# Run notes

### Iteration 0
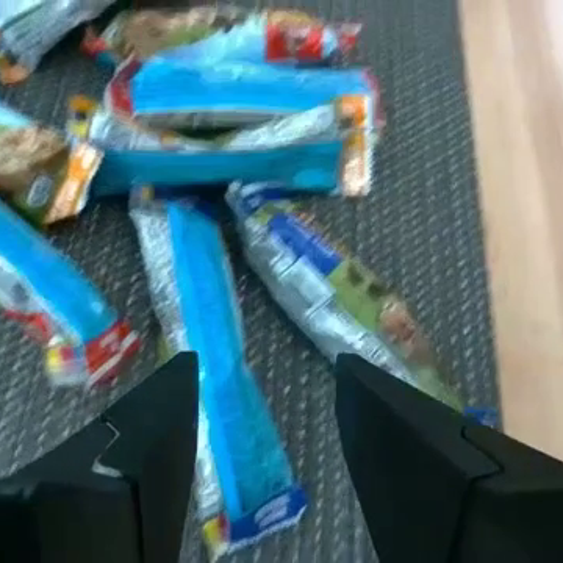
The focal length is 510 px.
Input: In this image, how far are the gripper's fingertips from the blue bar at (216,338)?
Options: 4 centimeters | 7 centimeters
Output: 7 centimeters

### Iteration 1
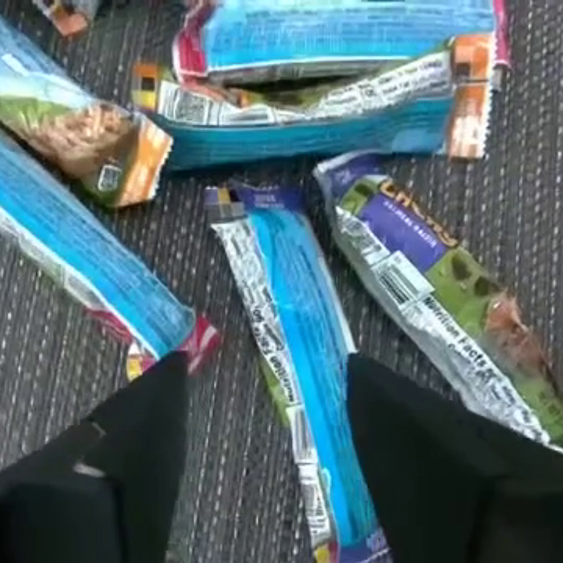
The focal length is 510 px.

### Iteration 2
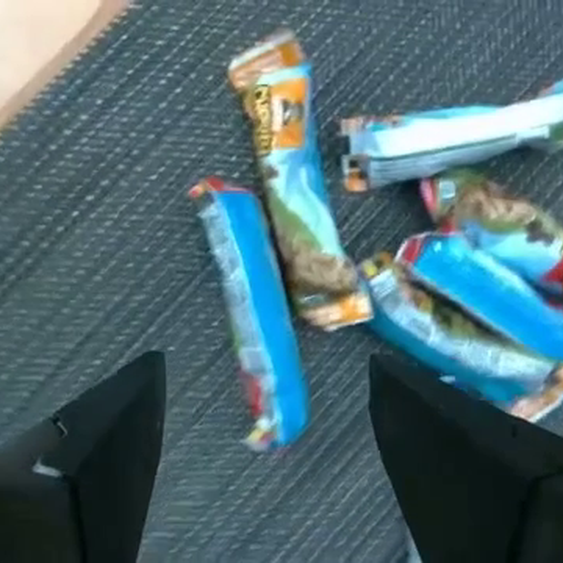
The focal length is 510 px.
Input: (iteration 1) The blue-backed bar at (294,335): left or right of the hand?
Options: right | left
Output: right
